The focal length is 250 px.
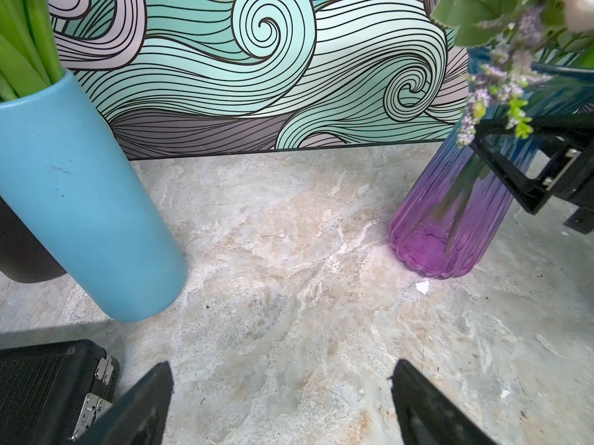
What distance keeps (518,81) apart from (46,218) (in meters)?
0.285

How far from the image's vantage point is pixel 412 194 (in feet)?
0.989

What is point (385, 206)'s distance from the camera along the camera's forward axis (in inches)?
16.50

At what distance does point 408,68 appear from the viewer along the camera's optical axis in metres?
0.497

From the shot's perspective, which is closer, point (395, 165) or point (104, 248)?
point (104, 248)

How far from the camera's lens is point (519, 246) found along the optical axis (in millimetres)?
372

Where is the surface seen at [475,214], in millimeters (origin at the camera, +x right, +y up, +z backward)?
(168, 7, -248)

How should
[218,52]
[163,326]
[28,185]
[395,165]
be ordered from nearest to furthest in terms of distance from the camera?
[28,185]
[163,326]
[218,52]
[395,165]

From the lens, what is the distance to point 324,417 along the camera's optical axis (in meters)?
0.226

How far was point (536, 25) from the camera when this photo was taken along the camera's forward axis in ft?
0.367

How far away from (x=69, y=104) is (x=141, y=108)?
1.213 feet

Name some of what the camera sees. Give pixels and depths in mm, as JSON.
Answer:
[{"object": "sky-blue cylindrical vase", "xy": [56, 192], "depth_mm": 157}]

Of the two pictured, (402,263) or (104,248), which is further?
(402,263)

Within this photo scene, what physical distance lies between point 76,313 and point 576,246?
66.7cm

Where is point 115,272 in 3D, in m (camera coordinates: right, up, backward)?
(-0.167, -0.043, -0.218)

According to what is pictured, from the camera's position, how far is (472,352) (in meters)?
0.271

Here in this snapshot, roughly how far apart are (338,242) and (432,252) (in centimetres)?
12.1

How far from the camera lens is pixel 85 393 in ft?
0.591
